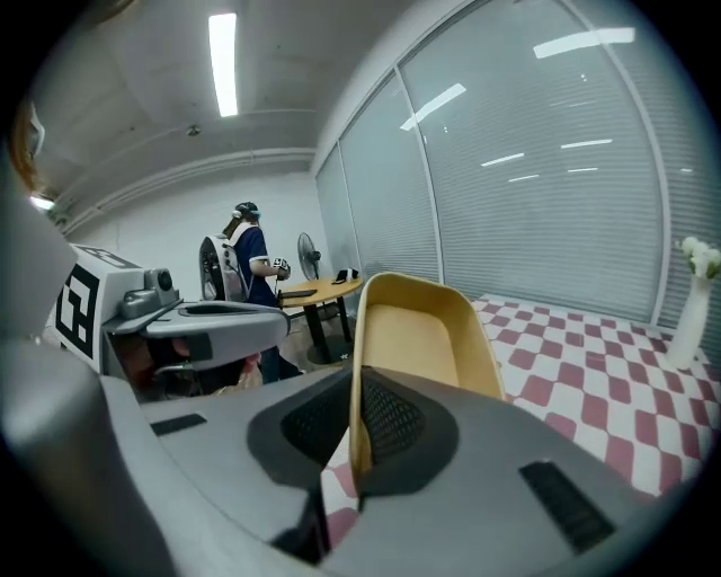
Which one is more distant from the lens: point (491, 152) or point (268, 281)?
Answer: Point (268, 281)
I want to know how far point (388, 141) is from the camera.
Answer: 1.032 m
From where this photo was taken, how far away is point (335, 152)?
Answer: 1.765 m
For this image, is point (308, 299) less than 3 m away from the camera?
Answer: Yes
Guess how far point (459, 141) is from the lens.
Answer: 0.635 m
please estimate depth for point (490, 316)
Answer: 0.550 m
